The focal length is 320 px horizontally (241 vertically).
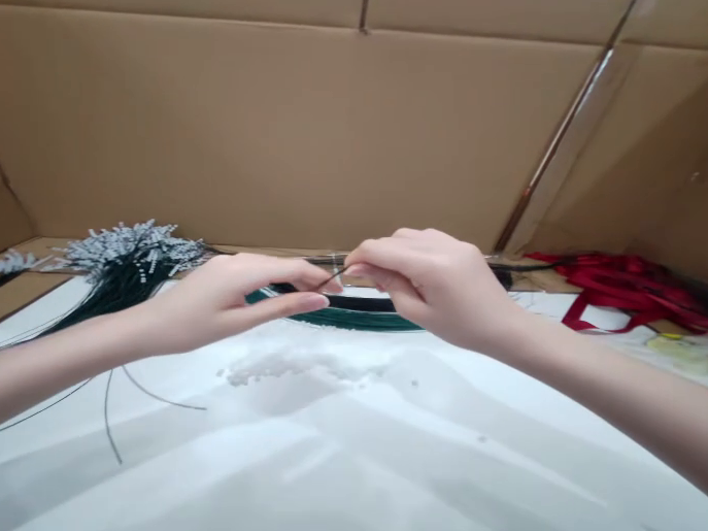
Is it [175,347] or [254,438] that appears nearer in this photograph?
[175,347]

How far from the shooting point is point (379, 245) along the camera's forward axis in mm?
190

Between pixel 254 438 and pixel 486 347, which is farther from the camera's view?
pixel 254 438

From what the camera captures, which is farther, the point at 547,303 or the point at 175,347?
the point at 547,303

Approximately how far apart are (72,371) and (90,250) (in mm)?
445

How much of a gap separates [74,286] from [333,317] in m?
0.401

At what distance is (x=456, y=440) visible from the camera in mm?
284

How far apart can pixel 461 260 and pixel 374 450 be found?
0.746 feet

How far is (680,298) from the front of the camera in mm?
589

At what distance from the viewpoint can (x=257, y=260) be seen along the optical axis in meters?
0.194

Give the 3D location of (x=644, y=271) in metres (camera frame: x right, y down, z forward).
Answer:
(0.537, 0.018, 0.679)

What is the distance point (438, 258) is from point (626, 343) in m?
0.425

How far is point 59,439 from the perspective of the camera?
0.737 feet

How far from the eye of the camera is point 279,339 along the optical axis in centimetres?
38.4

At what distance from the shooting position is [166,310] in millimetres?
166

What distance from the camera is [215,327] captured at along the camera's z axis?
17.1 centimetres

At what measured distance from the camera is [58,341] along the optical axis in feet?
0.496

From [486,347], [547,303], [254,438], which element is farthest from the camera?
[547,303]

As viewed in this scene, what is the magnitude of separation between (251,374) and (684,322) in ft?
2.061

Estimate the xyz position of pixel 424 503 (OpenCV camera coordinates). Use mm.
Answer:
(52, 232, 229)

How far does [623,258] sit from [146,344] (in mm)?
813

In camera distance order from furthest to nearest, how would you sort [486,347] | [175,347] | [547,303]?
1. [547,303]
2. [486,347]
3. [175,347]

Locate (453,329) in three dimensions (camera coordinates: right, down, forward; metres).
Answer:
(0.055, 0.048, 0.188)
